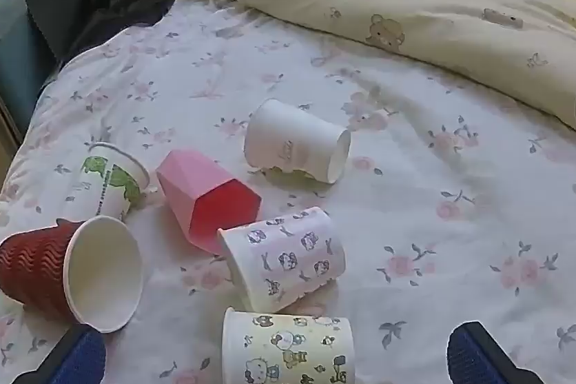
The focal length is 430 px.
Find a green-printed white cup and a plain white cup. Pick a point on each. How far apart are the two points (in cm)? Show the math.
Green-printed white cup: pixel (110, 180), depth ≈ 36.3 cm
Plain white cup: pixel (296, 142), depth ≈ 36.6 cm
Difference across the image ≈ 17.0 cm
Depth difference = 36.6 - 36.3 = 0.3 cm
Total distance = sqrt(difference across the image^2 + depth difference^2) = sqrt(17.0^2 + 0.3^2) = 17.0 cm
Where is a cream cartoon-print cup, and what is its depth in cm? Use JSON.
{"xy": [289, 363], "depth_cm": 21.4}
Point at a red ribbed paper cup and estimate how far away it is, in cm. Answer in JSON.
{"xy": [65, 276], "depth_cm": 25.7}
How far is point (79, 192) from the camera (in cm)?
35.3
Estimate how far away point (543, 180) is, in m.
0.321
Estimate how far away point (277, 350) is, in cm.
21.7
